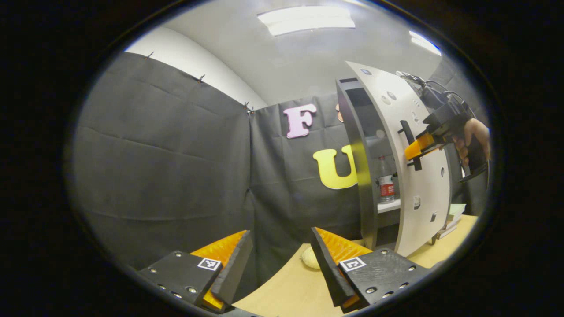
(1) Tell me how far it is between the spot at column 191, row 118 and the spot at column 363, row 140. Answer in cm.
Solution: 96.6 cm
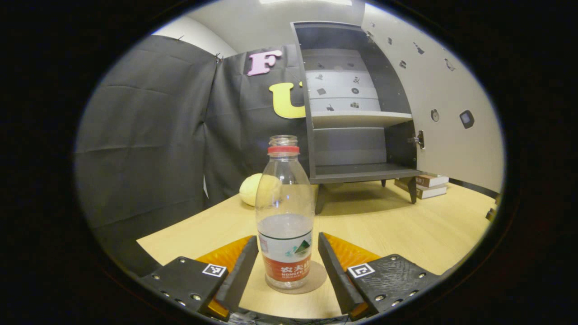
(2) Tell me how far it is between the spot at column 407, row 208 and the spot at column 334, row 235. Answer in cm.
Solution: 29.1 cm
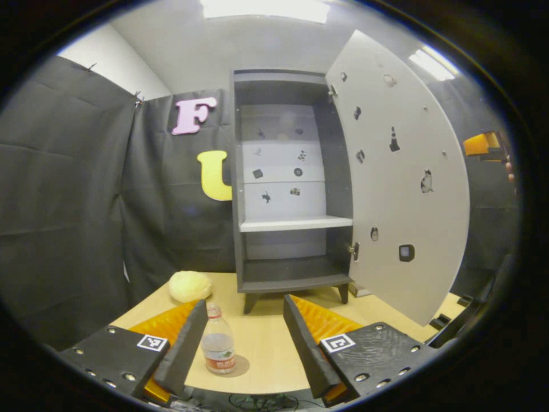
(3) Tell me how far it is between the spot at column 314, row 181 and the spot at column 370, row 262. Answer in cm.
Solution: 51.9 cm
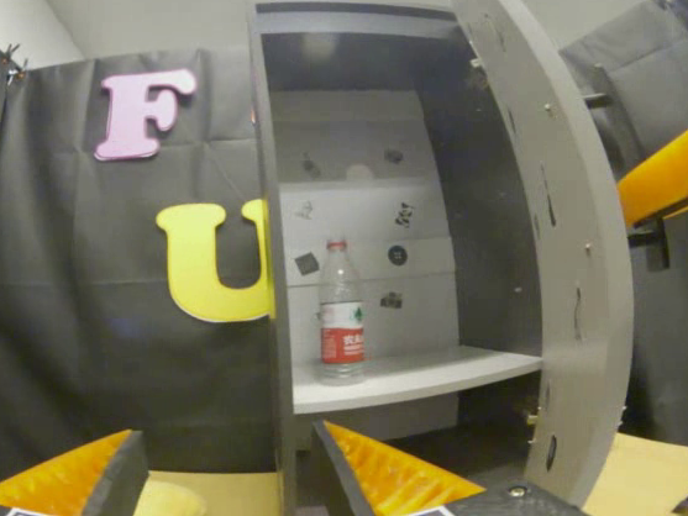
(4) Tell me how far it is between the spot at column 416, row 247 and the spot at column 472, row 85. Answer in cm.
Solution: 38.4 cm
